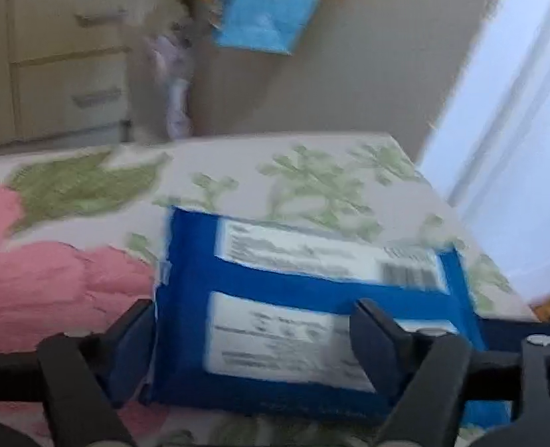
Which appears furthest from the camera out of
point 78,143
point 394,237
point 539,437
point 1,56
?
point 78,143

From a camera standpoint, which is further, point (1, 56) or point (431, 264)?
point (1, 56)

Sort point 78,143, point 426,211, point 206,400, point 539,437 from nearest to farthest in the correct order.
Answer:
point 539,437, point 206,400, point 426,211, point 78,143

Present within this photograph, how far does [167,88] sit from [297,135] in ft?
2.22

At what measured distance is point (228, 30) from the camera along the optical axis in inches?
21.67

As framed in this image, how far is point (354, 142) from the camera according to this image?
0.28 metres

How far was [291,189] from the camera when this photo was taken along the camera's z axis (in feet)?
0.78

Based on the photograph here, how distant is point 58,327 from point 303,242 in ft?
0.31

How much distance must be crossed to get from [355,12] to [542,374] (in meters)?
0.52

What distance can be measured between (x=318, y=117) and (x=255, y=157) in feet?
1.31

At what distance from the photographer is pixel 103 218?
0.19 meters

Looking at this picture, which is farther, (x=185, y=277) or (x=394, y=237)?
(x=394, y=237)

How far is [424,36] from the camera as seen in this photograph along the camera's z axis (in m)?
0.45

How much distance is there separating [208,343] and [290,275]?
42 mm

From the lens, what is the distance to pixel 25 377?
3.29 inches

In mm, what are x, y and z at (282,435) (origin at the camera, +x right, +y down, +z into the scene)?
(3, 68, 148)

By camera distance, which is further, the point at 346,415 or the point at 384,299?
the point at 384,299

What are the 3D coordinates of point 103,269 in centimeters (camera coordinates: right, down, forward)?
(-6.3, 1.7, 17.5)

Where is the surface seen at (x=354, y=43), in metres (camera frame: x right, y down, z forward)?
(0.092, -0.204, 0.534)

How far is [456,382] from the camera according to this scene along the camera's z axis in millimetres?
81

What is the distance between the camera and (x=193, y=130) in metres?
0.99

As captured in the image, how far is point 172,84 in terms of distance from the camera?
2.891 feet

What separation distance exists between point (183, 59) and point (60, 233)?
2.556ft
